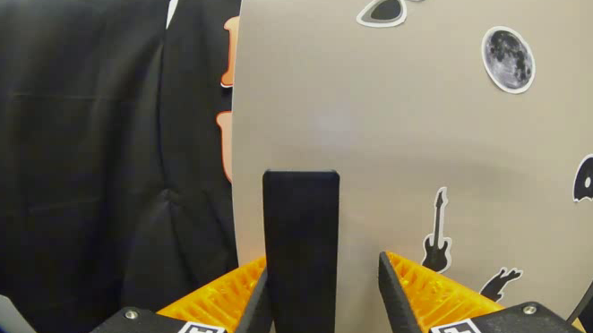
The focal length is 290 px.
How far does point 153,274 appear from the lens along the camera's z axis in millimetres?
1087

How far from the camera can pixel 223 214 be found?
3.647 ft

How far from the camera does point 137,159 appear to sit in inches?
45.74

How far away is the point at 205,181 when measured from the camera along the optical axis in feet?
3.744

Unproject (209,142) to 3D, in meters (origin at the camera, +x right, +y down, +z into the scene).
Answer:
(-0.344, -0.100, 1.115)

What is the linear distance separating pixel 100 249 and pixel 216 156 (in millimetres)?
714

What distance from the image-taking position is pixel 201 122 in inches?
44.41

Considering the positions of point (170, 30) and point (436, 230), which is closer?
point (436, 230)

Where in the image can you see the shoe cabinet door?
[429, 141]

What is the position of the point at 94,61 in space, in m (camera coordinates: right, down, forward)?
(-0.844, -0.449, 0.915)

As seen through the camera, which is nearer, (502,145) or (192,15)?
(502,145)

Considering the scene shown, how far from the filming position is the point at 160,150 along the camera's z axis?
1234 mm

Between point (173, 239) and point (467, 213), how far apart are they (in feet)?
4.160

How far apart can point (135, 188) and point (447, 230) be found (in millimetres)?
1285

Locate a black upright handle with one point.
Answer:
(301,248)

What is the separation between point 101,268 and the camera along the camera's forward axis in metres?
0.990

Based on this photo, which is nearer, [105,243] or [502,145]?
[502,145]

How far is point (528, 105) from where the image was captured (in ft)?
0.459

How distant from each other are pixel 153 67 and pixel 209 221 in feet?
2.733
